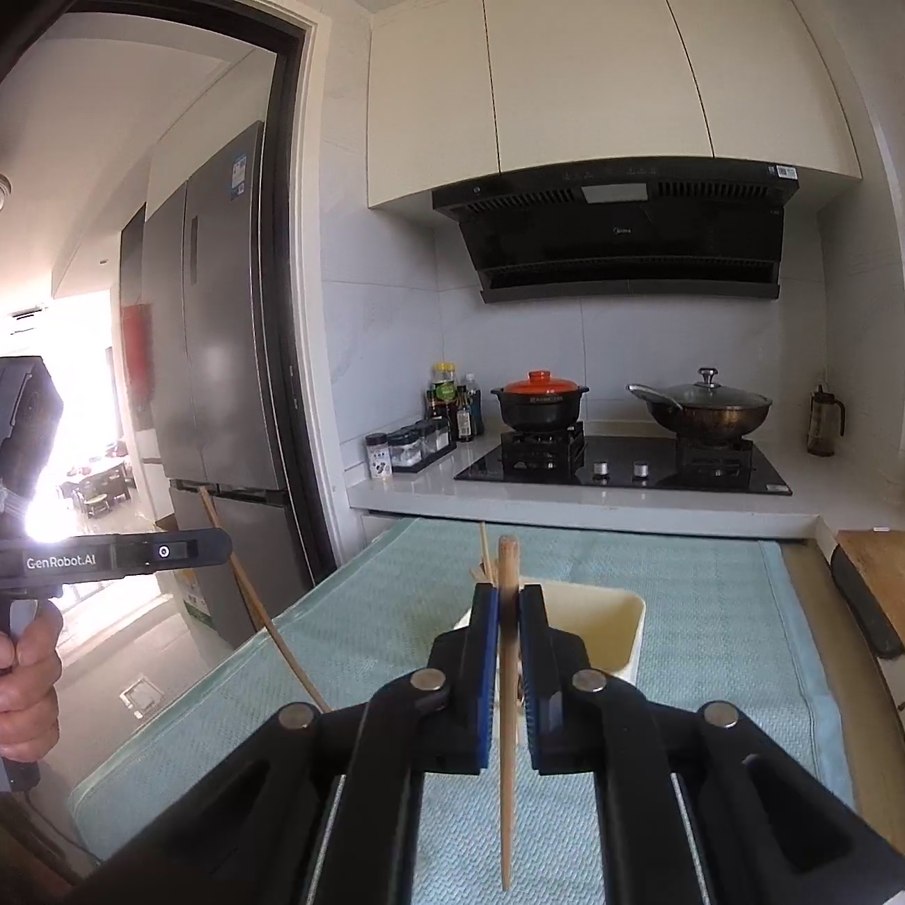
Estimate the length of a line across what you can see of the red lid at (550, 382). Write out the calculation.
True size ≈ 15.7 cm
Endpoints: (512, 382), (573, 382)
Size in the image = 573 - 512 = 61 px
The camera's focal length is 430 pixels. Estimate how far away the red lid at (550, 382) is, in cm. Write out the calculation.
Distance from the camera = focal length · true size / size in the image = 430 · 15.7 / 61 = 110.7 cm
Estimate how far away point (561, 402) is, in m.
1.013
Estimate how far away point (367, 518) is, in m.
1.005
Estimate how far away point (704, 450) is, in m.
0.899
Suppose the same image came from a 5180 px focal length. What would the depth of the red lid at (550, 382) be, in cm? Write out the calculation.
Distance from the camera = focal length · true size / size in the image = 5180 · 15.7 / 61 = 1333.2 cm
